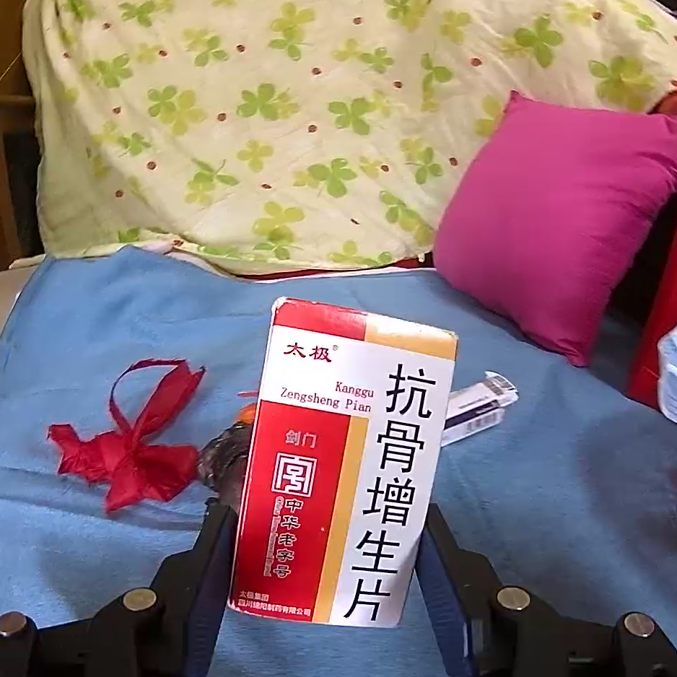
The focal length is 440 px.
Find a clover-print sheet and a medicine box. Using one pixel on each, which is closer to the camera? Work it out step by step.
Clover-print sheet: pixel (322, 73), depth ≈ 78.0 cm
Medicine box: pixel (347, 463), depth ≈ 10.3 cm
Depths: 10.3 < 78.0
Answer: medicine box
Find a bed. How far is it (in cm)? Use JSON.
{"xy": [47, 556], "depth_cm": 25.5}
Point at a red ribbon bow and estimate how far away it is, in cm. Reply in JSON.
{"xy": [138, 444], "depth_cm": 32.5}
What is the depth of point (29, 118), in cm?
71.1
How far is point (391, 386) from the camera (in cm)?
10.4
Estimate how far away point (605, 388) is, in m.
0.412
